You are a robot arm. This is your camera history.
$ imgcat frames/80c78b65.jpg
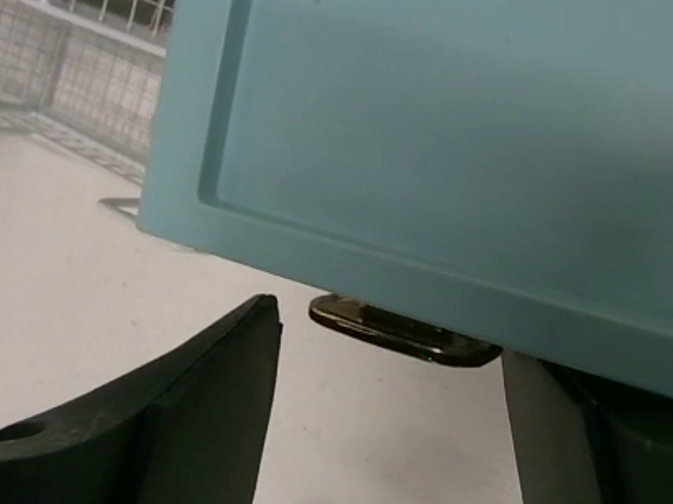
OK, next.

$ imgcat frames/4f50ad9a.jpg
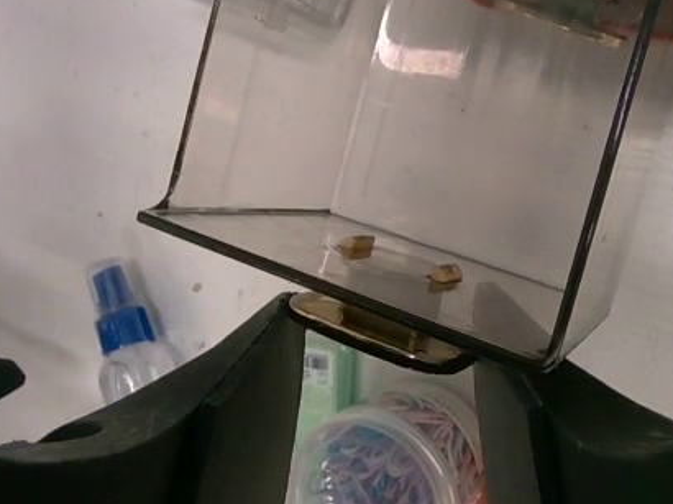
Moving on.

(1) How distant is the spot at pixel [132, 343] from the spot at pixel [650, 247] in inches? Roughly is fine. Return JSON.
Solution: {"answer_in": 9}
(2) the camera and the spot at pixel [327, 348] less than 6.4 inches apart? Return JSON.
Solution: {"answer": false}
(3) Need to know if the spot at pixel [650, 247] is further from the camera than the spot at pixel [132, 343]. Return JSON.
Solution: {"answer": false}
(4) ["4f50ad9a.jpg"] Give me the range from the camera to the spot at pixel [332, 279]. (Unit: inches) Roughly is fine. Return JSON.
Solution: {"answer_in": 5}
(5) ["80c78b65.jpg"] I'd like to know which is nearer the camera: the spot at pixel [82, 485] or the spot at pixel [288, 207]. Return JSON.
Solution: {"answer": "spot at pixel [82, 485]"}
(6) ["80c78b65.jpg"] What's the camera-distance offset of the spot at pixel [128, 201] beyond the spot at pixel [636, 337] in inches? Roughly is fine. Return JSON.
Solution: {"answer_in": 10}
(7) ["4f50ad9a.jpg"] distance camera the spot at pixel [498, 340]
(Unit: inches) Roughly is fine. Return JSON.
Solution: {"answer_in": 4}
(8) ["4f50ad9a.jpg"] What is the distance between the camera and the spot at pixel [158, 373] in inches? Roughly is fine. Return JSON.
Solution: {"answer_in": 12}
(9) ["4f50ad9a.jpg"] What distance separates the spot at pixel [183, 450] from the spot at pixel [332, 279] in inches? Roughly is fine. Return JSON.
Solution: {"answer_in": 2}
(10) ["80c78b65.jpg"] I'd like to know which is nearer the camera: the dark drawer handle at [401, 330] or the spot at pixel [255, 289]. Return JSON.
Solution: {"answer": "dark drawer handle at [401, 330]"}
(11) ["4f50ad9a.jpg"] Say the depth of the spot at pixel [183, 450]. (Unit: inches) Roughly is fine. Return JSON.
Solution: {"answer_in": 3}
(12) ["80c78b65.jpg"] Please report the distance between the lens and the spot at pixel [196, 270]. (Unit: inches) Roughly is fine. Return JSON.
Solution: {"answer_in": 12}
